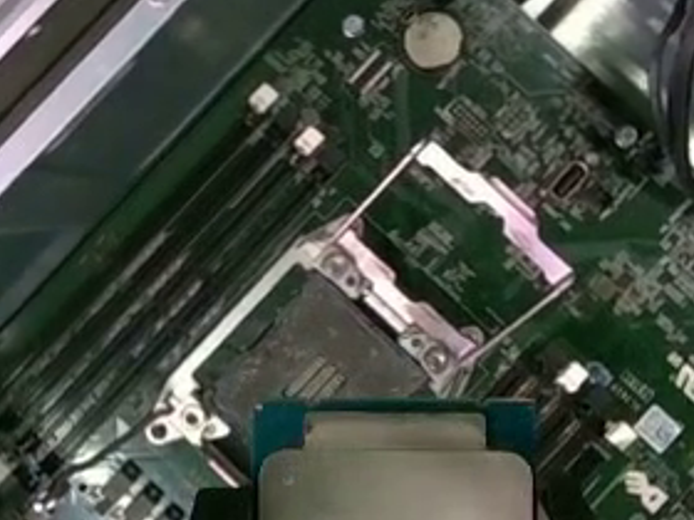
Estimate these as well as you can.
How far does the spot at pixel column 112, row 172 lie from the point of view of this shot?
12.0 inches, roughly.
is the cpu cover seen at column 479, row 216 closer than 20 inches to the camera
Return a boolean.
true
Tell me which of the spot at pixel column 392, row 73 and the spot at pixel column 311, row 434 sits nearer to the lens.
That would be the spot at pixel column 311, row 434.
